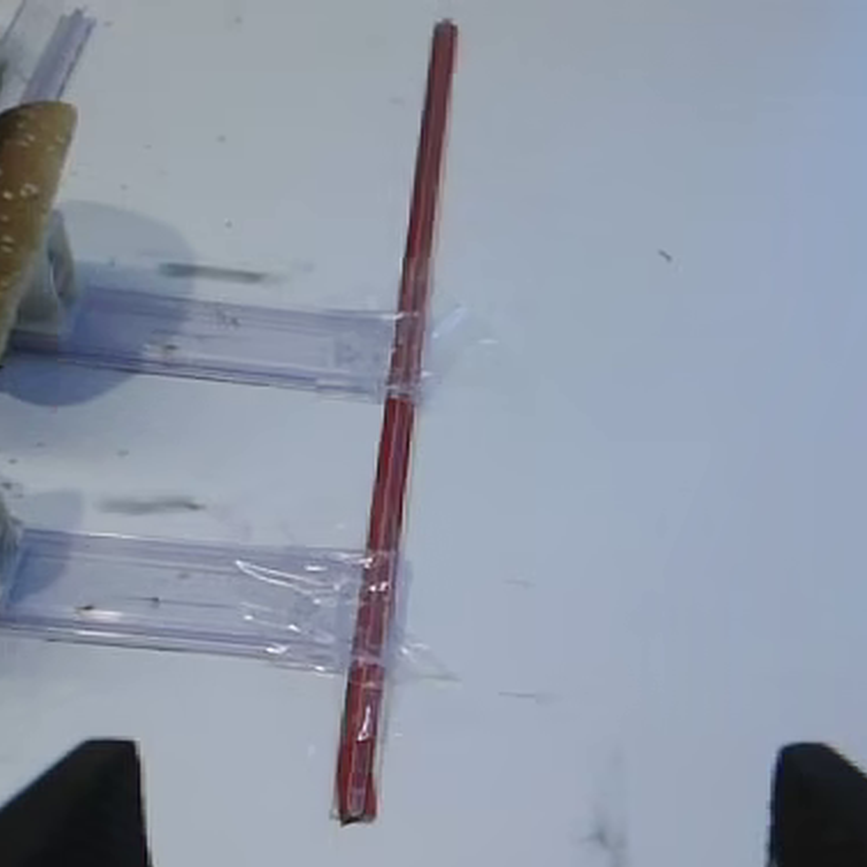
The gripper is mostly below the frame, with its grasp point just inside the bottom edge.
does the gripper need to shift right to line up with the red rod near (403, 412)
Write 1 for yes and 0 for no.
0
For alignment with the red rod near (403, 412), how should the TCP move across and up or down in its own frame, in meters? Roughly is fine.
0.02 left and 0.04 down
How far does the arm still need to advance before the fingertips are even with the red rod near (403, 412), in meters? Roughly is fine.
0.28
